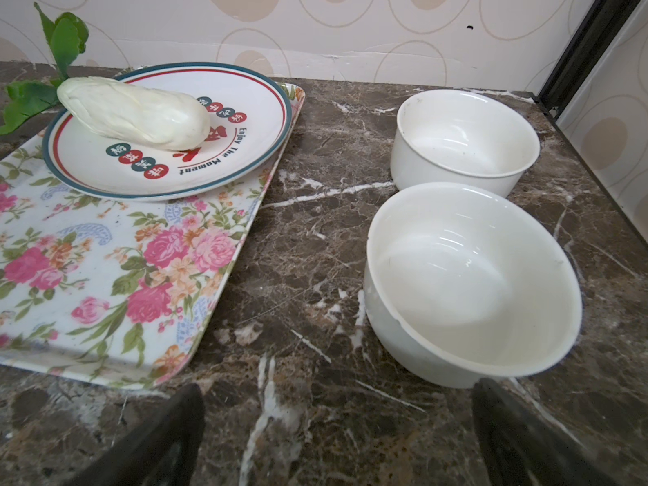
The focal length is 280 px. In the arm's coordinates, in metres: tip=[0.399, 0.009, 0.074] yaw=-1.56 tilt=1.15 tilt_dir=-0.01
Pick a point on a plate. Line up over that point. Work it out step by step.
Plate: pixel (109, 168)
Where the gripper would land: (334, 424)
Gap right in the image ≈ -0.197 m
Gap up in the image ≈ 0.171 m
Image right, in the arm's axes = (cos(yaw), sin(yaw)) = (cos(-1.56), sin(-1.56)) = (0.011, -1.000)
Image up, in the arm's axes = (-sin(yaw), cos(yaw)) = (1.000, 0.011)
Move = gap right · image right + gap up · image up = -0.197 · (0.011, -1.000) + 0.171 · (1.000, 0.011) = (0.169, 0.199) m
New position = tip + move = (0.399, 0.009) + (0.169, 0.199) = (0.568, 0.208) m
Length of the move = √(0.169² + 0.199²) = 0.261 m
Lined up already (within 0.02 m)? 0.261 ≥ 0.02, so no
